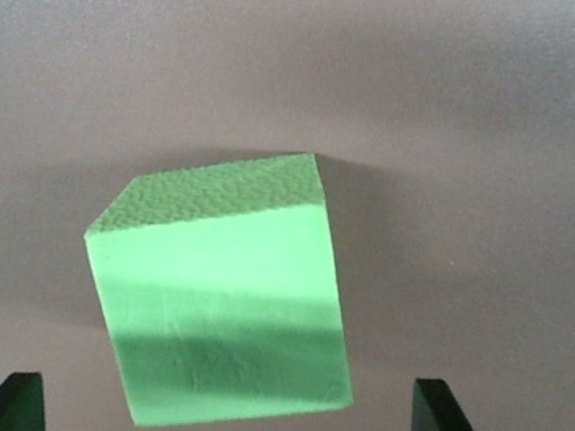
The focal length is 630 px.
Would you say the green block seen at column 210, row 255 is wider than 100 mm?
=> no
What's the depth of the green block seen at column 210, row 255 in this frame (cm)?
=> about 15.7 cm
